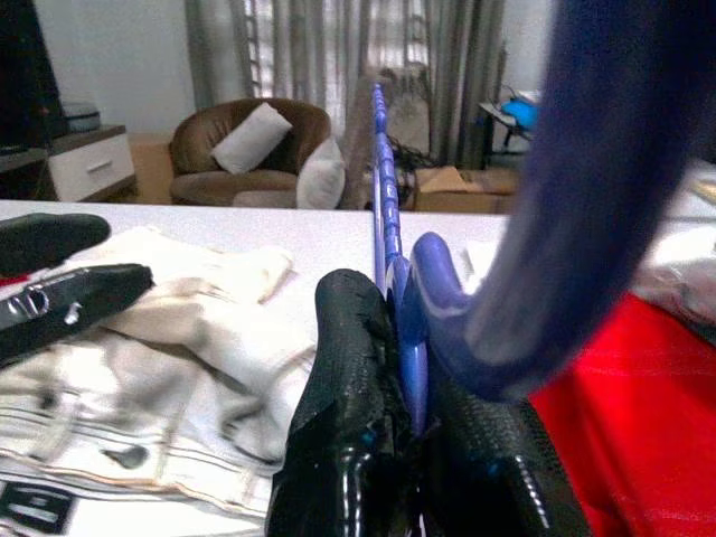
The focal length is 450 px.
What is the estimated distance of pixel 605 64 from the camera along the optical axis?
0.203 feet

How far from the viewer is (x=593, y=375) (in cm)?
26.7

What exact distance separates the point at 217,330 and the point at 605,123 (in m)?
0.27

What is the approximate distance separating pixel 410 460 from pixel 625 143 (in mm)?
53

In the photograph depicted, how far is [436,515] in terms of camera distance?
0.06 meters

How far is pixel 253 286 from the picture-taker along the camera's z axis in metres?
0.47

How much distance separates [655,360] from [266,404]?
0.23 meters

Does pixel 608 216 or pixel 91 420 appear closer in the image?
pixel 608 216

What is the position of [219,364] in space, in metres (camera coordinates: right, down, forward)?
(-0.089, 0.063, 0.288)

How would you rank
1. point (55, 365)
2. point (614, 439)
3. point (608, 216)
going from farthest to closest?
point (55, 365) > point (614, 439) > point (608, 216)

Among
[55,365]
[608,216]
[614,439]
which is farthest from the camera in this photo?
[55,365]

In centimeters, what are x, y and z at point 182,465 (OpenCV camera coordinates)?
(-10.9, 12.4, 27.8)

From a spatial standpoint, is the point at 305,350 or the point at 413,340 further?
the point at 305,350

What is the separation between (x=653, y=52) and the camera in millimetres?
60

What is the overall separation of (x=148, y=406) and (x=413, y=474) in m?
0.29

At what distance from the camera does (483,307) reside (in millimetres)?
69

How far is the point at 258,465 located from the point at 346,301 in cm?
24.1

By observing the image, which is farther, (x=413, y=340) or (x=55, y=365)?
(x=55, y=365)

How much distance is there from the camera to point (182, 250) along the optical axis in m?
0.47

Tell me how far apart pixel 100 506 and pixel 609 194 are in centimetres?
29.6

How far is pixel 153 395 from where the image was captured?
31.4 cm

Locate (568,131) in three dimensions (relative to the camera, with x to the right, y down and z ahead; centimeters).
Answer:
(3.0, -1.9, 6.4)

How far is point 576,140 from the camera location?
6.4cm
